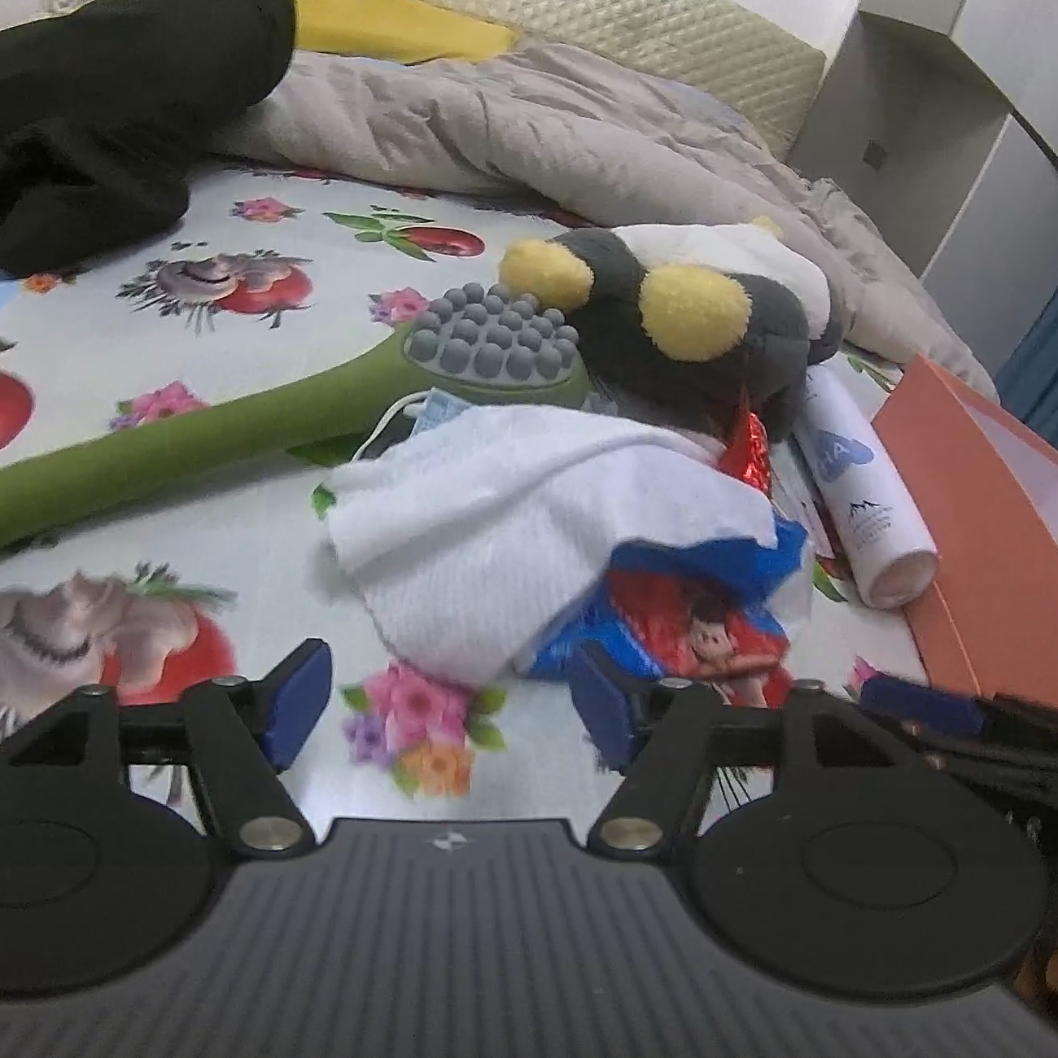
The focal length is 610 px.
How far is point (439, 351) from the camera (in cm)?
28.6
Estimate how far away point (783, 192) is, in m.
0.762
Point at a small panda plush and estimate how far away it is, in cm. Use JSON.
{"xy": [691, 317], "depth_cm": 26.7}
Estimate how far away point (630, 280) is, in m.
0.326
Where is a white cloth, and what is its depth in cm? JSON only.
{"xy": [492, 519], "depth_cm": 21.8}
